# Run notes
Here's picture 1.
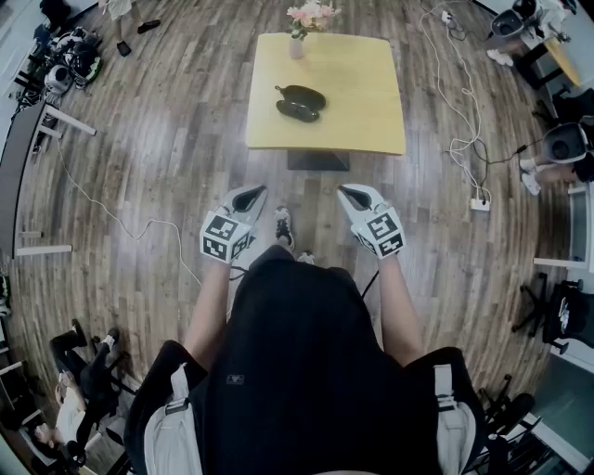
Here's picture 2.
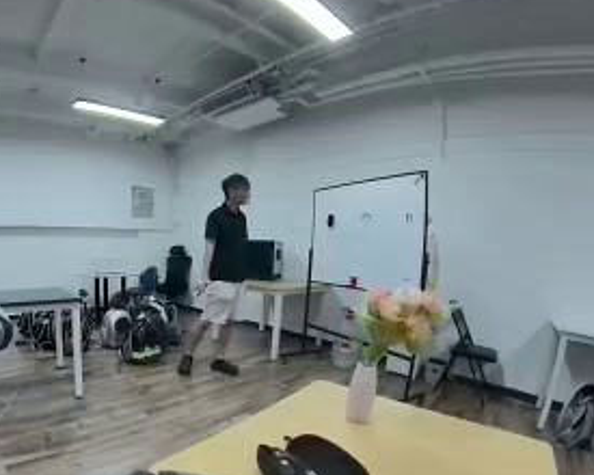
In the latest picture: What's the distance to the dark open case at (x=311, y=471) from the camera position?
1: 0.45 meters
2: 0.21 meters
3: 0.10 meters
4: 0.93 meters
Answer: 1: 0.45 meters
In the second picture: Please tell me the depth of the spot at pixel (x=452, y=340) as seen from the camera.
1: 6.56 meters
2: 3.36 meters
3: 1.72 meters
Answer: 2: 3.36 meters
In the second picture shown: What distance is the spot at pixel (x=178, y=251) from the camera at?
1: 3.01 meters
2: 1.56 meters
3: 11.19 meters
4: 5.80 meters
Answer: 4: 5.80 meters
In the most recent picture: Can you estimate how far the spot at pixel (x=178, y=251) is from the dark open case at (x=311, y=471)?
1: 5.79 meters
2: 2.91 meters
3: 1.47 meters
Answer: 1: 5.79 meters
